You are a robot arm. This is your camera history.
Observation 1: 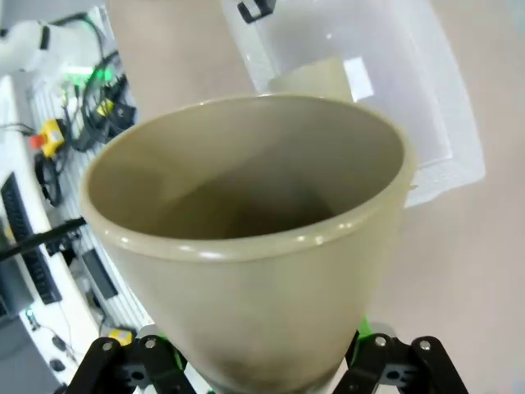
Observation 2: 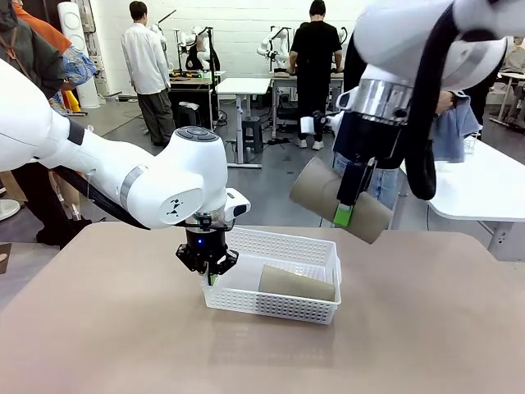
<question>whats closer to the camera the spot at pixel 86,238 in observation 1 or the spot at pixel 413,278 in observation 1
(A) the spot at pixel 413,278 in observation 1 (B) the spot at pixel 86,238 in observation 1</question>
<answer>A</answer>
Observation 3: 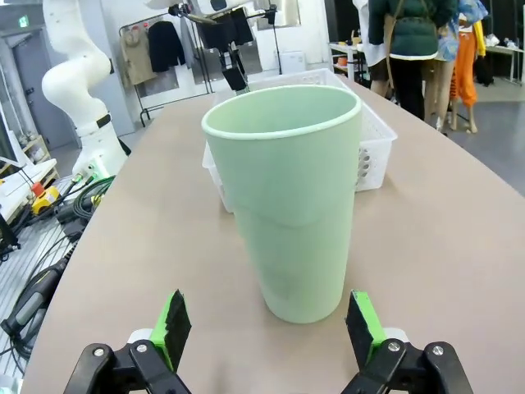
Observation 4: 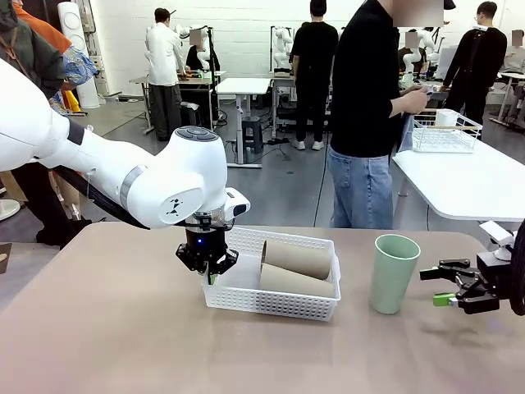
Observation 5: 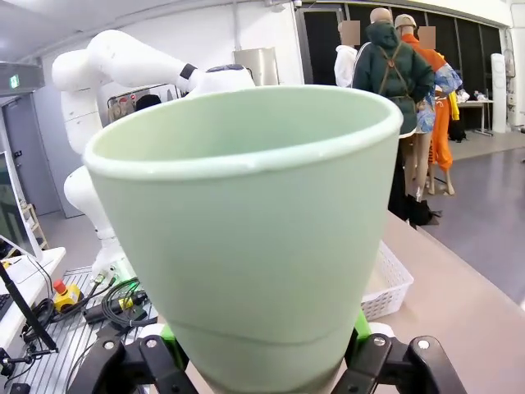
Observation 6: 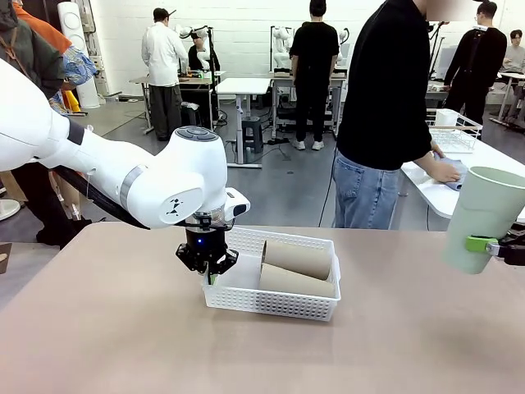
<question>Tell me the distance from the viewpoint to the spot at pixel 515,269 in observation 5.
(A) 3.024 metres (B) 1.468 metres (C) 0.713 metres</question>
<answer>B</answer>
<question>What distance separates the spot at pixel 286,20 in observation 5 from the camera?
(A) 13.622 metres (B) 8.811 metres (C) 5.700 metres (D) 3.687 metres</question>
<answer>D</answer>
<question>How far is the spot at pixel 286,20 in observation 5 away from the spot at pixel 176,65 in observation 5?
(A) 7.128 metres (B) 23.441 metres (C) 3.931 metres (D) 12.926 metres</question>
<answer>C</answer>
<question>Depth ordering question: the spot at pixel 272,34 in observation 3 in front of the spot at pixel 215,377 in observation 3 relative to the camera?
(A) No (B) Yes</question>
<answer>A</answer>
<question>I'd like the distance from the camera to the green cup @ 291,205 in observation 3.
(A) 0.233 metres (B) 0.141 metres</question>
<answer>B</answer>
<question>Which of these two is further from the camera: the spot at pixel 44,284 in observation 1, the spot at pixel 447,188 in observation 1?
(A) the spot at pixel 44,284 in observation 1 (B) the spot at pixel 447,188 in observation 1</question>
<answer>A</answer>
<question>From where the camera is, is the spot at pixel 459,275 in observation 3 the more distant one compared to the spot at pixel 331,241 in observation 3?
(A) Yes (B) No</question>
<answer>A</answer>
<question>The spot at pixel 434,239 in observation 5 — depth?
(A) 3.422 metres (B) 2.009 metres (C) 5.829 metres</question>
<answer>B</answer>
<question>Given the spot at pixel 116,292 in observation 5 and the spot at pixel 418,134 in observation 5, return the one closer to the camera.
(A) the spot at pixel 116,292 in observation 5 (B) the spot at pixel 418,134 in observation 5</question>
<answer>A</answer>
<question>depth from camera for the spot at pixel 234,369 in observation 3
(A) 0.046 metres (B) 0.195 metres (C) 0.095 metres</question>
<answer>B</answer>
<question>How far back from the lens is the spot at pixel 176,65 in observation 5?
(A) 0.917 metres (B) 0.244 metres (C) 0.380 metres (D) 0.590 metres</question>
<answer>D</answer>
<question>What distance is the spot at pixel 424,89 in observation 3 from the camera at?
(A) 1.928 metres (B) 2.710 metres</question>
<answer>A</answer>
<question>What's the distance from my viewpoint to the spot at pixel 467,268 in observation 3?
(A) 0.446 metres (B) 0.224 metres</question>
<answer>B</answer>
